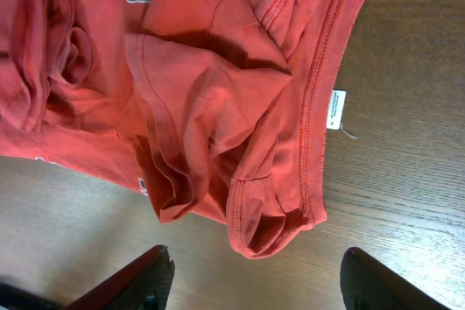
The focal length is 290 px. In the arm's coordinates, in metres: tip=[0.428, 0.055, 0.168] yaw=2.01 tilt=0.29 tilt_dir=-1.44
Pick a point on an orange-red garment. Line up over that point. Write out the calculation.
Orange-red garment: pixel (165, 92)
Going straight down, the gripper lands at: (310, 133)
Gap right in the image ≈ -0.120 m
Gap up in the image ≈ 0.036 m
Image right, in the arm's axes = (cos(yaw), sin(yaw)) = (cos(2.01), sin(2.01)) = (-0.425, 0.905)
Image up, in the arm's axes = (-sin(yaw), cos(yaw)) = (-0.905, -0.425)
Move = gap right × image right + gap up × image up = -0.120 × (-0.425, 0.905) + 0.036 × (-0.905, -0.425) = (0.018, -0.124) m
Target = tip + move = (0.428, 0.055) + (0.018, -0.124) = (0.446, -0.069) m
Length of the move = √(0.018² + (-0.124)²) = 0.125 m
Lined up to begin with (within 0.02 m)? 0.125 ≥ 0.02, so no
